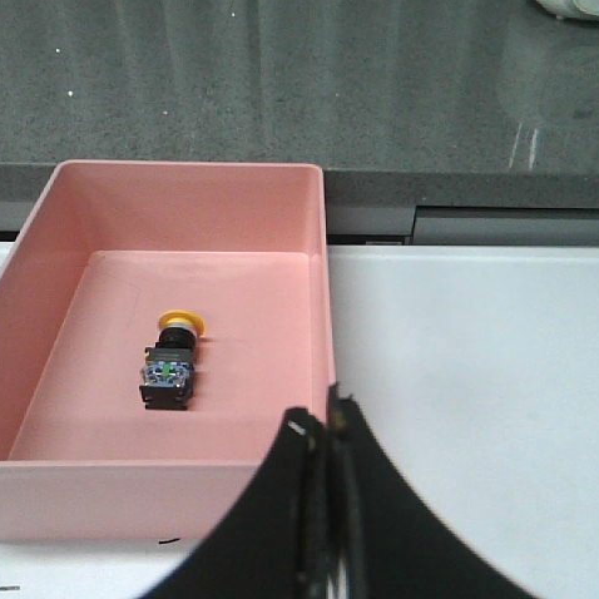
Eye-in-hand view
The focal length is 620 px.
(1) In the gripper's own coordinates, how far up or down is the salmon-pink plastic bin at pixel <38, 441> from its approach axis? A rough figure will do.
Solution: Down 0.20 m.
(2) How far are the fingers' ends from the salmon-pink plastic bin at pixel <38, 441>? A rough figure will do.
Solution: Approx. 0.40 m.
